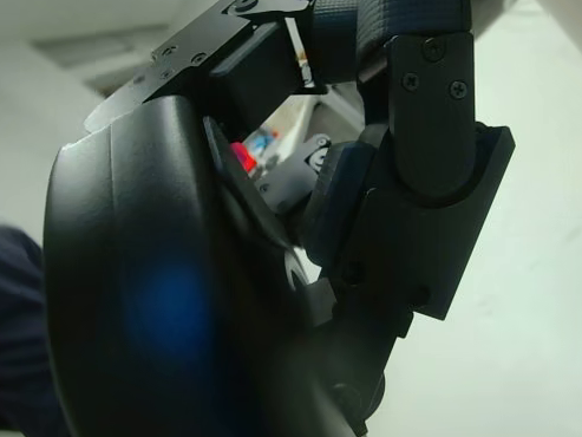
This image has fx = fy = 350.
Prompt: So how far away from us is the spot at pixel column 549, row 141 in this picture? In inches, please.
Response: 11.0 inches

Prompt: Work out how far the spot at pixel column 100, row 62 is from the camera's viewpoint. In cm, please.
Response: 337.3 centimetres

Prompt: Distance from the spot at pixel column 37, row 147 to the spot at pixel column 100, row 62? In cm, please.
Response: 130.4 centimetres

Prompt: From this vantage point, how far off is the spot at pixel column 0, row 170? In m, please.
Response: 2.338 metres

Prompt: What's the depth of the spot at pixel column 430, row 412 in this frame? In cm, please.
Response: 25.4 centimetres

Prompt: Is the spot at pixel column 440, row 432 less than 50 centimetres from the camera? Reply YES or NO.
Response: YES

